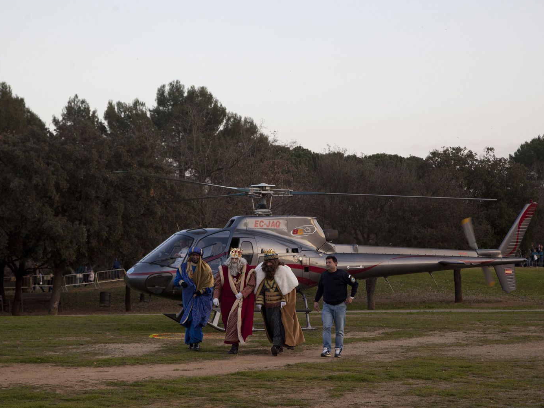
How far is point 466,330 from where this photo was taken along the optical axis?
1649 centimetres

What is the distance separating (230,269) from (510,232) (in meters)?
11.2

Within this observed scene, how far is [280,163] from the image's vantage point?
45.8m

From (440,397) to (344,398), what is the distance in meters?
1.18

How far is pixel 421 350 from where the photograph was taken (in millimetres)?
12637

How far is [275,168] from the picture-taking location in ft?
148

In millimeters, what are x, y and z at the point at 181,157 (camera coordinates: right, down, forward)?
(-6374, -3265, 47242)

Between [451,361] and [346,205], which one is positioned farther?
[346,205]

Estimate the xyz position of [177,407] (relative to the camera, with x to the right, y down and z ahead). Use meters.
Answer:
(-1.08, 2.31, 7.58)

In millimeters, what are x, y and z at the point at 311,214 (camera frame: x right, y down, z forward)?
(2282, 618, 38130)

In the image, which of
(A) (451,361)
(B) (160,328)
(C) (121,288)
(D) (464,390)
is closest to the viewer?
(D) (464,390)

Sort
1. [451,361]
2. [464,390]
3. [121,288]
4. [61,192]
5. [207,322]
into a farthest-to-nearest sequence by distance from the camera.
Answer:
[121,288] > [61,192] > [207,322] > [451,361] > [464,390]

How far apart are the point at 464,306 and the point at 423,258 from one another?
13101 mm

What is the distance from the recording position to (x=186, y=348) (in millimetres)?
13024

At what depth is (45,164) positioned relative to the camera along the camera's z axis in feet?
102

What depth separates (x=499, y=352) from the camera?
1226cm

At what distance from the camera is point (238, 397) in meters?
8.09

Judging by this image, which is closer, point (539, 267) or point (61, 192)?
point (61, 192)

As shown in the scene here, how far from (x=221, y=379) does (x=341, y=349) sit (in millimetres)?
3183

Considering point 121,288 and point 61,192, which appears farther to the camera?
point 121,288

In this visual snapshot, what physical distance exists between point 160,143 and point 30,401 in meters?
39.5

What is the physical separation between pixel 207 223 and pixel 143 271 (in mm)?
24842

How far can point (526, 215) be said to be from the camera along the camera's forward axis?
2026 cm
